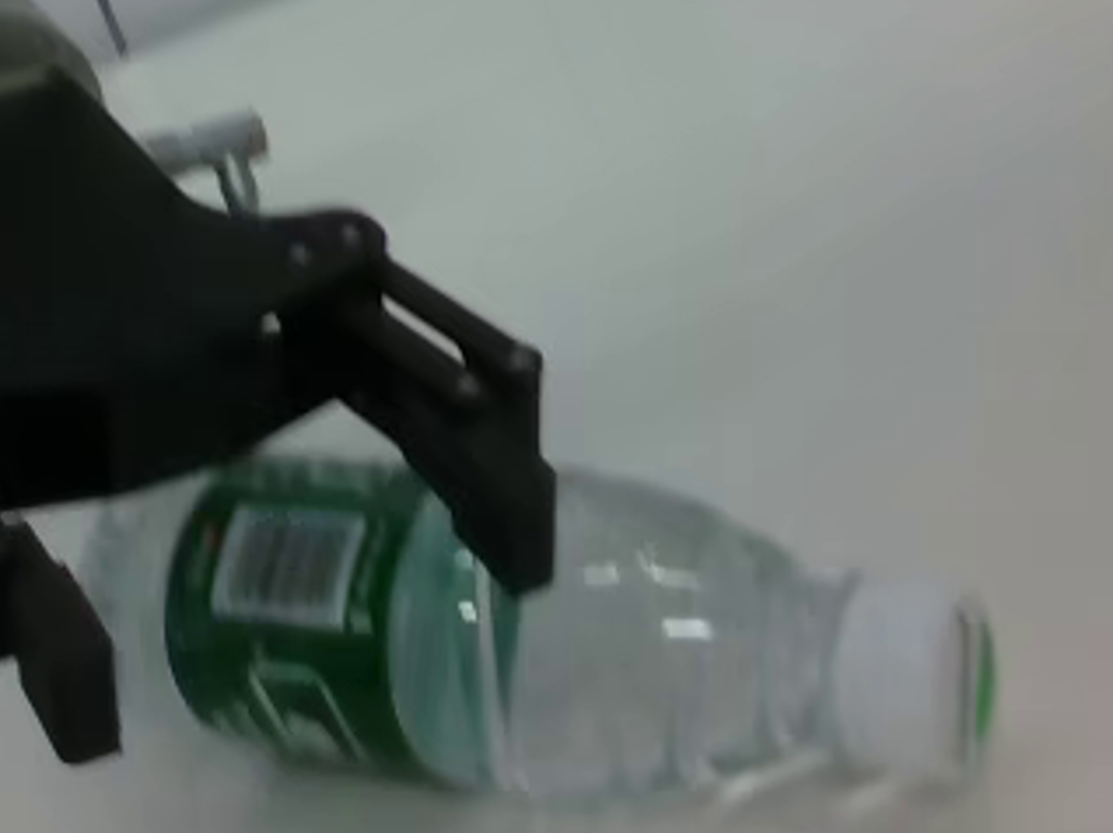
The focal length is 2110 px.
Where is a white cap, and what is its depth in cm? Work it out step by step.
Location: (915, 659)
Endpoints: (915, 586), (915, 778)
Apparent size = 778 − 586 = 192 px
True size ≈ 3.0 cm
Distance from the camera = focal length × true size ÷ apparent size = 2110 × 3.0 ÷ 192 = 33.0 cm
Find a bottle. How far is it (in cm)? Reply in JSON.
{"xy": [292, 607], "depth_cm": 39.9}
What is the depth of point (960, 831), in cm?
36.6
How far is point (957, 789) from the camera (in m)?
0.38
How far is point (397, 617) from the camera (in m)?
0.39
